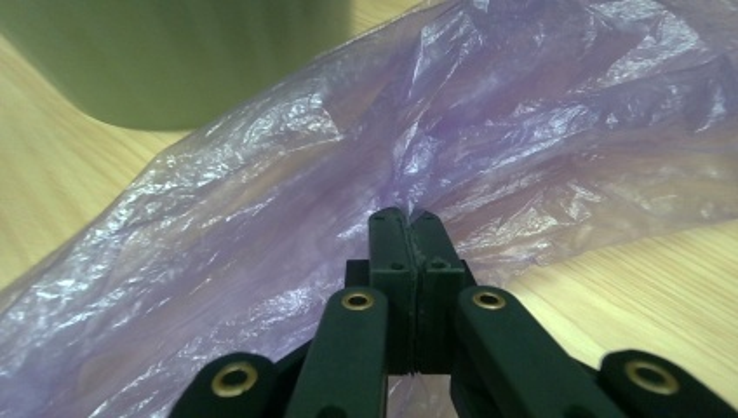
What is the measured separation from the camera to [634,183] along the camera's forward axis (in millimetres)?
136

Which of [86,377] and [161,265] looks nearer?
[86,377]

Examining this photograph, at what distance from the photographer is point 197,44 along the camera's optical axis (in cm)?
13.9

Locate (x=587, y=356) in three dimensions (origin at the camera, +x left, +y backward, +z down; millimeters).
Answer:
(-67, -115, 45)

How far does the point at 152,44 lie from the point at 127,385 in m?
0.113

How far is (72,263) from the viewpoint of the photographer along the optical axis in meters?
0.113

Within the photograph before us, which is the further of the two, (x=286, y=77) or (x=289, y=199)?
(x=286, y=77)

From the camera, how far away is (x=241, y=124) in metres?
0.156

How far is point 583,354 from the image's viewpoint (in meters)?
0.115

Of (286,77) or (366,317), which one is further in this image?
(286,77)

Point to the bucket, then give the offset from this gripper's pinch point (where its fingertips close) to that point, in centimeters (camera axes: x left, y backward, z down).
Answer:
[176,53], offset (8.0, -2.7, -6.4)

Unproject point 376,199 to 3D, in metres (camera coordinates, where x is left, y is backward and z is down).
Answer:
(-0.003, -0.130, -0.003)

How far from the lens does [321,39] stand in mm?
169

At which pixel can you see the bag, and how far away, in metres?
(348, 175), 0.139 metres

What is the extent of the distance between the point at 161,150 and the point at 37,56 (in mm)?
56

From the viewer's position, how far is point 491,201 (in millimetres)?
126

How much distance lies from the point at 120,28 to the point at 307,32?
0.067m

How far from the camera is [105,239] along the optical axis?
0.120 meters

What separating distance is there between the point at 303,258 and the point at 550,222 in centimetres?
8.1
